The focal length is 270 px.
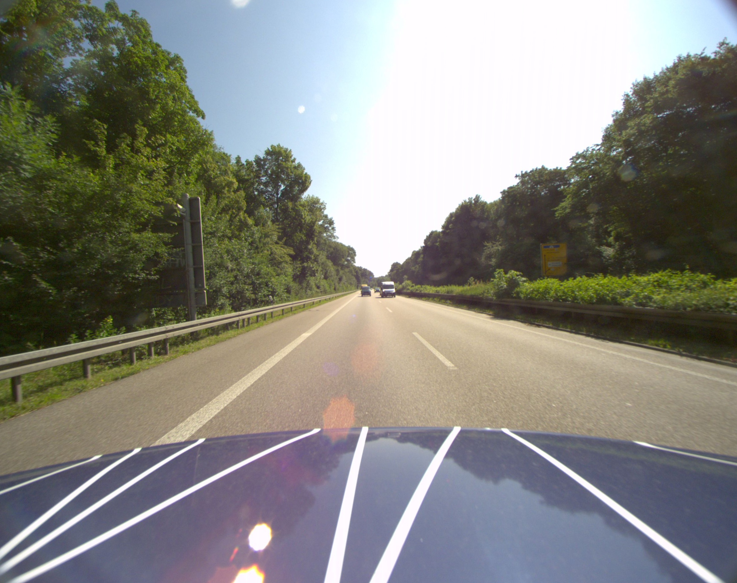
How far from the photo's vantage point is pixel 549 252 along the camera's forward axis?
110 feet

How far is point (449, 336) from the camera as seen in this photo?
349 inches

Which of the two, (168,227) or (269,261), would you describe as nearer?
(168,227)

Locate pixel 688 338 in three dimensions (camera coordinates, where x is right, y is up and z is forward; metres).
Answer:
(7.76, -1.13, 6.69)

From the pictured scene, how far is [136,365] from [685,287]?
44.7 feet

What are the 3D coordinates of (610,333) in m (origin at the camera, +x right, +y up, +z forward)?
(6.83, -1.19, 7.78)

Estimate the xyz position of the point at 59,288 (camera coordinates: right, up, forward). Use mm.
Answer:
(-6913, 73, 6002)

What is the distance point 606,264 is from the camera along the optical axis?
28.8 meters

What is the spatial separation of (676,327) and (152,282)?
41.5 feet

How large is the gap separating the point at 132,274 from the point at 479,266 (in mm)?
57708

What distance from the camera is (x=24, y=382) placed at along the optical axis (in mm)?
3946

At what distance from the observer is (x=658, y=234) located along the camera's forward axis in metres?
25.5

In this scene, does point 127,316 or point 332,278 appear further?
point 332,278

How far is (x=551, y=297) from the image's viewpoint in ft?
32.5

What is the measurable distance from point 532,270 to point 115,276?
44679 millimetres

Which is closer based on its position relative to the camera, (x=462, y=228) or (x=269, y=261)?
(x=269, y=261)

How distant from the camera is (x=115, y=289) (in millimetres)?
6893

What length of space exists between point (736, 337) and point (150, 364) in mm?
11944

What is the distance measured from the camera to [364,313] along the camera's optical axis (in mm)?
17957

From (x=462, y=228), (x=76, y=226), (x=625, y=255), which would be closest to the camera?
(x=76, y=226)

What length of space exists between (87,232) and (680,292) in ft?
48.4

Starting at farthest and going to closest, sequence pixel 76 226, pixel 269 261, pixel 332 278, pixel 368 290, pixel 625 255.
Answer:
pixel 332 278 → pixel 368 290 → pixel 625 255 → pixel 269 261 → pixel 76 226

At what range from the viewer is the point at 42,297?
5.54m
